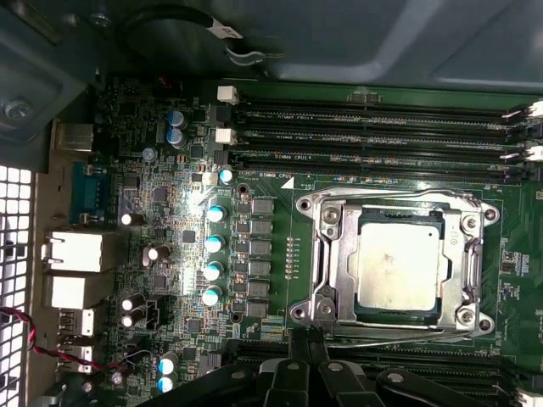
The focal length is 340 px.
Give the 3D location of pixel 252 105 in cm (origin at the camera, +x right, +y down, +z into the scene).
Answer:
(-0.9, -5.3, 17.0)

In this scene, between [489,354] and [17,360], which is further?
[489,354]

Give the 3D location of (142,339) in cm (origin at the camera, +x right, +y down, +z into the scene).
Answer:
(-6.5, 6.6, 17.0)

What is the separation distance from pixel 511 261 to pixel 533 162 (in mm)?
51

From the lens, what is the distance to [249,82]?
0.17 meters

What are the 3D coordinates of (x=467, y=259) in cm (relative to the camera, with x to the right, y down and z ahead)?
(9.7, 2.4, 16.4)

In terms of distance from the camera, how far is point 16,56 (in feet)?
0.32

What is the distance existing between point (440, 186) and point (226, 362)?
0.454 feet

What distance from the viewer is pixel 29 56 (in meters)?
0.10

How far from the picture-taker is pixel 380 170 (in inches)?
6.68

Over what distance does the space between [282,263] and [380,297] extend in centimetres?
5.1

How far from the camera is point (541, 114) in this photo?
0.500 ft

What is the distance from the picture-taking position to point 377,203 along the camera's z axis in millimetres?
170

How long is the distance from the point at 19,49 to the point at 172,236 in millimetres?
101

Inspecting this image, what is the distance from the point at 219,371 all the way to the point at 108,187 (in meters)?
0.12

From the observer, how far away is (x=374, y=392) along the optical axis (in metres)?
0.10

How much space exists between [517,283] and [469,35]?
0.12 meters

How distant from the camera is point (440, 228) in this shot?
0.17 m

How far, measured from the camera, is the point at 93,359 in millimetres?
162

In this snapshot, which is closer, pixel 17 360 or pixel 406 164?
pixel 17 360
